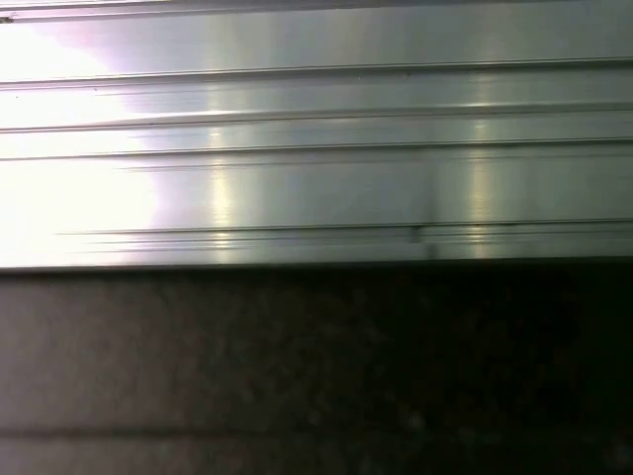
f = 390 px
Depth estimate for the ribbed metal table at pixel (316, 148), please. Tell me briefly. That's 19.6 cm.
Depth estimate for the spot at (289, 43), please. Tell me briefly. That's 19.6 cm.
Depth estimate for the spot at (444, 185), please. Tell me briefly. That's 19.1 cm.
